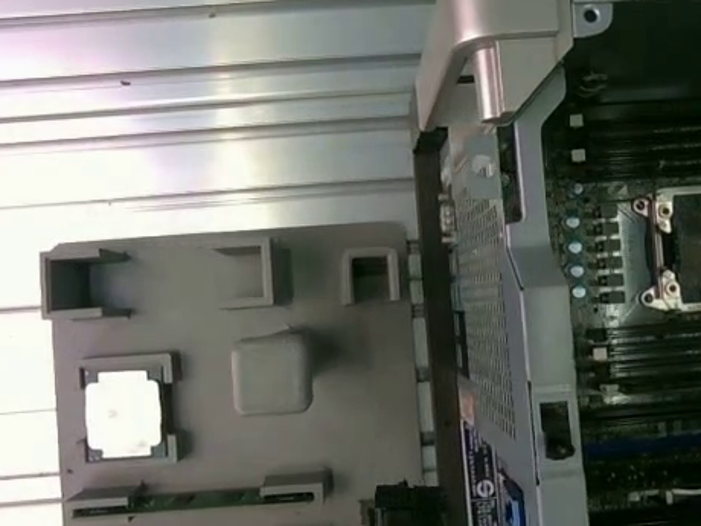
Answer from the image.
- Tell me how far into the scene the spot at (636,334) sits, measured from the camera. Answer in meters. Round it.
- 0.35 m.
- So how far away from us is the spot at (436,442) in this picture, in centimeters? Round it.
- 36 cm.
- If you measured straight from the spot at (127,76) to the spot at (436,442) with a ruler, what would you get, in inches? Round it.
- 12 in.
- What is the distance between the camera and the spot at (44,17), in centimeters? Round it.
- 39 cm.
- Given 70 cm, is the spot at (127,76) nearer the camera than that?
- Yes.
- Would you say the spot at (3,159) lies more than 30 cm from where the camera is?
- Yes.
